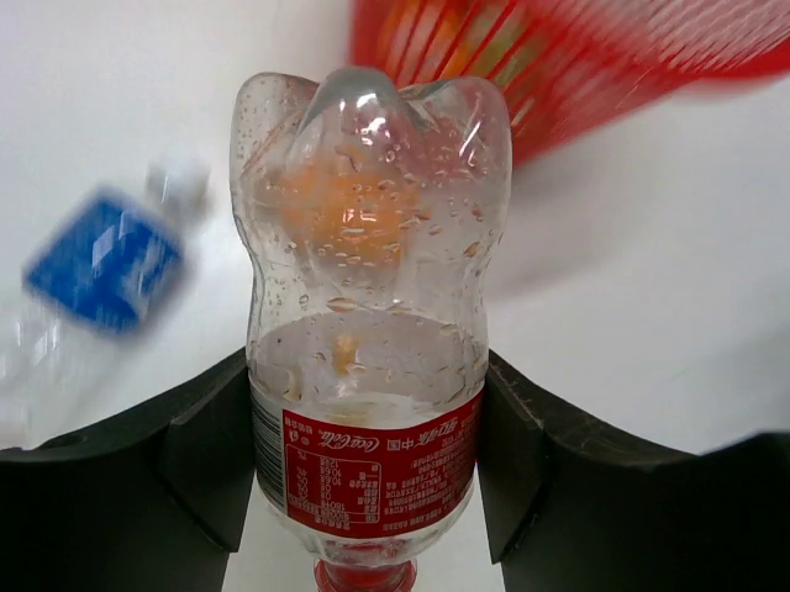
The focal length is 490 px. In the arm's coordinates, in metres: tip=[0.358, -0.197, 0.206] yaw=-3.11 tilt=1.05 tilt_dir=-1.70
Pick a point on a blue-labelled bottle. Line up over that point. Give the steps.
Blue-labelled bottle: at (105, 259)
Where the gripper would land: (368, 355)
Error right in the image ≈ -0.115 m
Error up in the image ≈ 0.055 m
Image right, in the arm's axes = (cos(yaw), sin(yaw)) = (cos(-3.11), sin(-3.11)) = (-1.000, -0.032)
Image up, in the arm's axes = (-sin(yaw), cos(yaw)) = (0.032, -1.000)
Move = error right * image right + error up * image up = -0.115 * (-1.000, -0.032) + 0.055 * (0.032, -1.000) = (0.117, -0.051) m
Target = tip + move = (0.358, -0.197) + (0.117, -0.051) = (0.475, -0.248) m
Length of the move = sqrt(0.117^2 + (-0.051)^2) = 0.128 m
Lined up before the move (within 0.02 m)? 0.128 >= 0.02, so no
